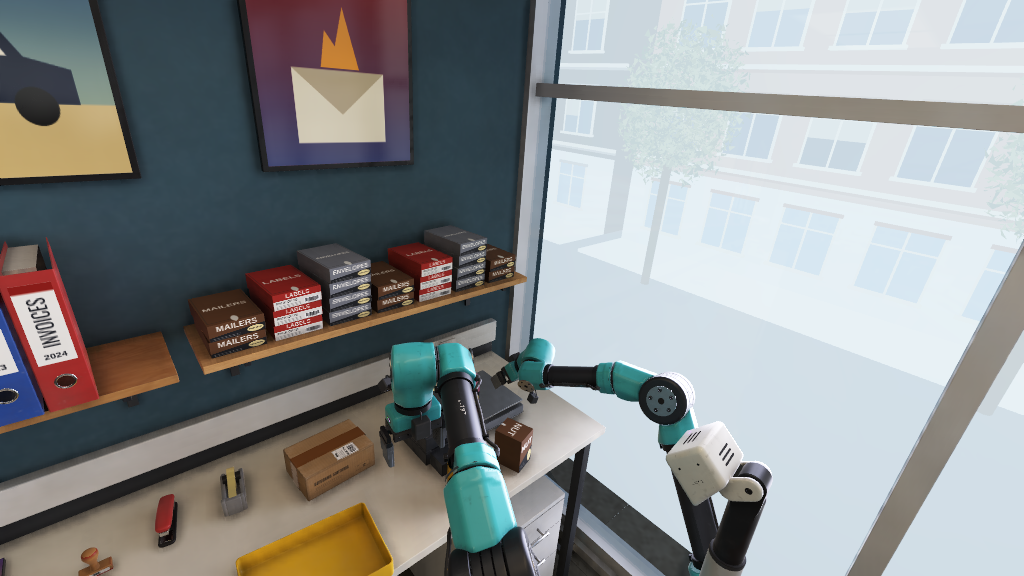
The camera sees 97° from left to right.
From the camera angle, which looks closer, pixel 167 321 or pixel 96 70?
pixel 96 70

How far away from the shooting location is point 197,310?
3.883 ft

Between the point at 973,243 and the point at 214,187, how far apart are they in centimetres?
1673.2

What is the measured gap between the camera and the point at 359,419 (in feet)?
5.510

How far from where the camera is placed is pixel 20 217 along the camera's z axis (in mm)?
997

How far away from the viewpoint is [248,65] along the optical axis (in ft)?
3.824

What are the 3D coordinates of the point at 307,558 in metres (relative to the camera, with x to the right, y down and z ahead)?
(-0.530, 0.701, 1.176)

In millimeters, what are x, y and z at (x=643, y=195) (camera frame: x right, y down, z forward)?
(5427, -3817, 18730)

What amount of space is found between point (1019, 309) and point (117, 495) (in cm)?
227.2

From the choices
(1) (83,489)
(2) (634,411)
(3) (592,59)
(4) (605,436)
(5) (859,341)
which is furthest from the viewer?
(3) (592,59)

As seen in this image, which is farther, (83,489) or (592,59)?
(592,59)

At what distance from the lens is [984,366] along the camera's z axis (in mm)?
990

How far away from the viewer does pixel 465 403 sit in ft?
2.407

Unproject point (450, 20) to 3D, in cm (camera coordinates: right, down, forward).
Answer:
(-20.4, -88.8, 150.7)

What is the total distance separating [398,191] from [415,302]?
39.9cm

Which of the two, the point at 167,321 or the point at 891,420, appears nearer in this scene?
the point at 167,321

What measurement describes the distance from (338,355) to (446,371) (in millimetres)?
1016

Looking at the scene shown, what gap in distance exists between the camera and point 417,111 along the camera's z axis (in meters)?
1.537

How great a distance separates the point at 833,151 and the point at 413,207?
52.789 ft

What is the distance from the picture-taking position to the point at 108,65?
99.7cm

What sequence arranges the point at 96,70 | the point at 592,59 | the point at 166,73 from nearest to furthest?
the point at 96,70, the point at 166,73, the point at 592,59

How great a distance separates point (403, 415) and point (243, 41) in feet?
3.391

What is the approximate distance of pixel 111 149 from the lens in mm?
1045
